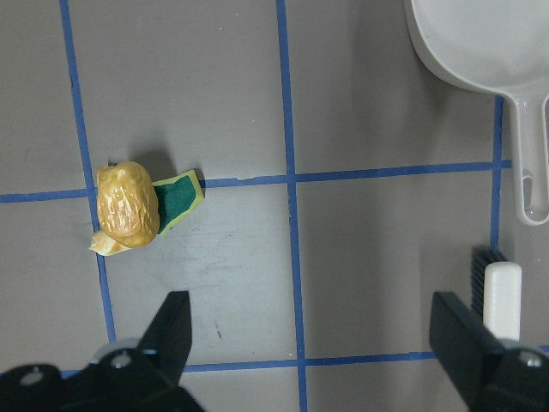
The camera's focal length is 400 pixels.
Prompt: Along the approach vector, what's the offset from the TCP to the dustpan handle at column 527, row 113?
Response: 25.2 cm

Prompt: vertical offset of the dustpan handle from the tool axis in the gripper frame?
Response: 7.7 cm up

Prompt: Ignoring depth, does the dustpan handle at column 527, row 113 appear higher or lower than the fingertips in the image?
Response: higher

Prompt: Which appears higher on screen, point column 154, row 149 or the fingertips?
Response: point column 154, row 149

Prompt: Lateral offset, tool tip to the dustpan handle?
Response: 21.9 cm to the right

